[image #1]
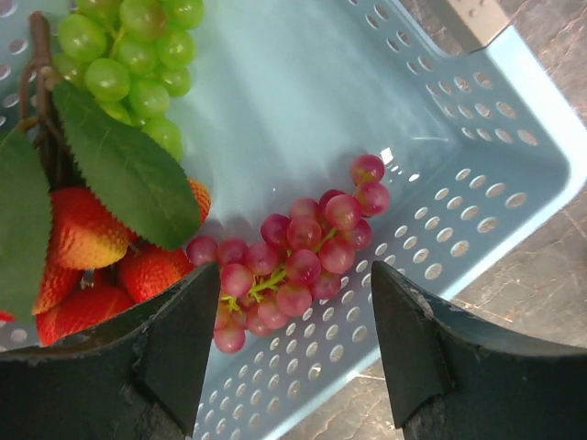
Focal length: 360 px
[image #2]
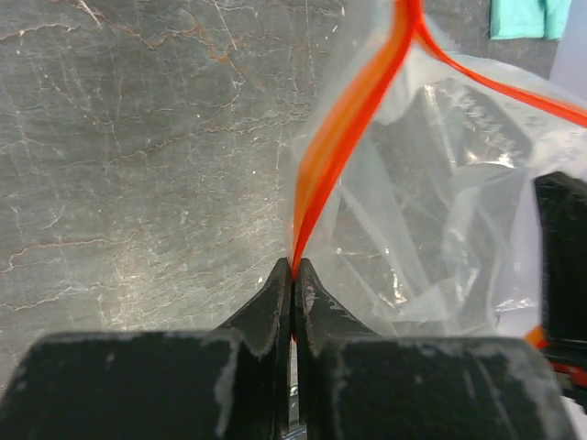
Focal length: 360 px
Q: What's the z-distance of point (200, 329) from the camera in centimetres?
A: 29.2 cm.
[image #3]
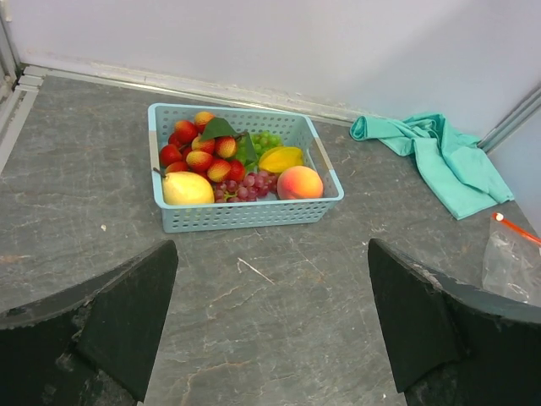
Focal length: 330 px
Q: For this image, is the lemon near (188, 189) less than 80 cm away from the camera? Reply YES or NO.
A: YES.
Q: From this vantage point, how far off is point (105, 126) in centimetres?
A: 58.7 cm.
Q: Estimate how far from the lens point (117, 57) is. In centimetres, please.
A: 65.8 cm.
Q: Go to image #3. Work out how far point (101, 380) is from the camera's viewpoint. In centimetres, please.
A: 8.4 cm.
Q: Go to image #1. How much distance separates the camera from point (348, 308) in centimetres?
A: 18.7 cm.
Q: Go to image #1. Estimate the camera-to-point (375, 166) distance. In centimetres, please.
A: 18.8 cm.
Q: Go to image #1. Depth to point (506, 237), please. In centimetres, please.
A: 13.9 cm.
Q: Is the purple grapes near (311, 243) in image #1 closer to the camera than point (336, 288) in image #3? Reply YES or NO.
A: YES.
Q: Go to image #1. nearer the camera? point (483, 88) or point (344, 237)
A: Point (483, 88).
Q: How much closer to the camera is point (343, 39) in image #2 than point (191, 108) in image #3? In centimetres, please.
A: 23.6 cm.
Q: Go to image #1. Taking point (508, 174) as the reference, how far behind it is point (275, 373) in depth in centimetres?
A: 3.9 cm.
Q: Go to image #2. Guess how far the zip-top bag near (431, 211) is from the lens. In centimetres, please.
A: 48.3 cm.
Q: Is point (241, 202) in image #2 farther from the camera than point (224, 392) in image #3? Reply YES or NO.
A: NO.
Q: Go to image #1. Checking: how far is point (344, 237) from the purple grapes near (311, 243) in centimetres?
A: 1.7 cm.
